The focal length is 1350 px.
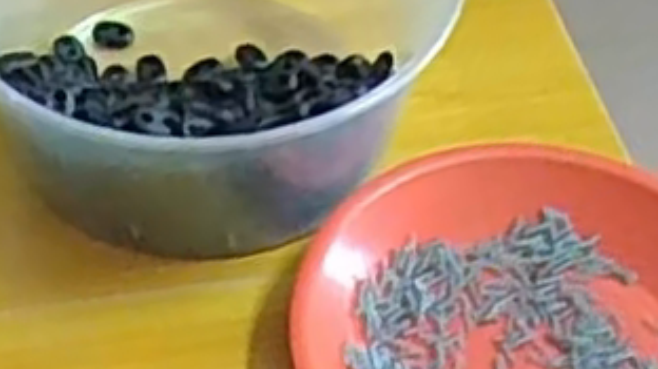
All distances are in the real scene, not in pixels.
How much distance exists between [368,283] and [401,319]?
2.1 centimetres

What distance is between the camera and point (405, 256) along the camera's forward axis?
590 millimetres

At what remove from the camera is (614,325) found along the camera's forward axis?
57.6 cm

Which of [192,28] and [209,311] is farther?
[192,28]

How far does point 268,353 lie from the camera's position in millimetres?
559

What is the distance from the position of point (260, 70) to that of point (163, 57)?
51 millimetres

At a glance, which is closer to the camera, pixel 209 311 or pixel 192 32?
pixel 209 311

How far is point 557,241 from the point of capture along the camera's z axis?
1.975ft

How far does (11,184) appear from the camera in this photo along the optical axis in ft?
2.031

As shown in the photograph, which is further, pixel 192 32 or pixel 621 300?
pixel 192 32

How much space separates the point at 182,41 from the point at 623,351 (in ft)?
0.879

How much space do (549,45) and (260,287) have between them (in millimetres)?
214

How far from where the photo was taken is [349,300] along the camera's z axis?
56.6 cm

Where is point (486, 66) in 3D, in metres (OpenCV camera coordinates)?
(0.079, -0.060, 0.693)

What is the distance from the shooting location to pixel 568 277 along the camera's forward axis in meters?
0.592

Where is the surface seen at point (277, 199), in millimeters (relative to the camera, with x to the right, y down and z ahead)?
(-22, 6, 569)

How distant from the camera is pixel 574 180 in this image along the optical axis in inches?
24.35

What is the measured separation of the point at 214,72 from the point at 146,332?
15.2cm

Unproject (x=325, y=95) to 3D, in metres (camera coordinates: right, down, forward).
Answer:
(-0.002, -0.040, 0.603)

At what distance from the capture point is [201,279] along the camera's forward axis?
593 millimetres

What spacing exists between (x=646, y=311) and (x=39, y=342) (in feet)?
0.847
